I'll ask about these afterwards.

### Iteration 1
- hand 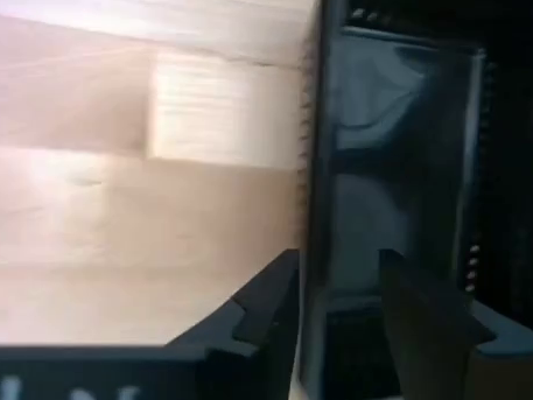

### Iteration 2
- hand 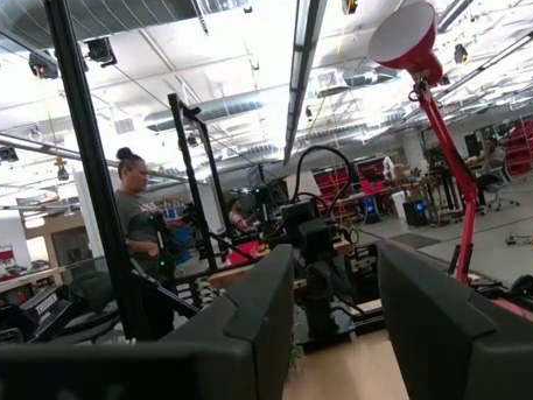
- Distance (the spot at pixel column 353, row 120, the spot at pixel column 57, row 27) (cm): 490
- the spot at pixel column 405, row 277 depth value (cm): 8
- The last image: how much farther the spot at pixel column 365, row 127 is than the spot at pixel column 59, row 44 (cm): 457
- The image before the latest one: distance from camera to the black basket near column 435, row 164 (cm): 18
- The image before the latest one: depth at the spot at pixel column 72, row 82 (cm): 16
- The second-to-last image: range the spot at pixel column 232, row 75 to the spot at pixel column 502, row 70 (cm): 13
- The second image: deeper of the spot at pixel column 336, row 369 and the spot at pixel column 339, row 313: spot at pixel column 339, row 313
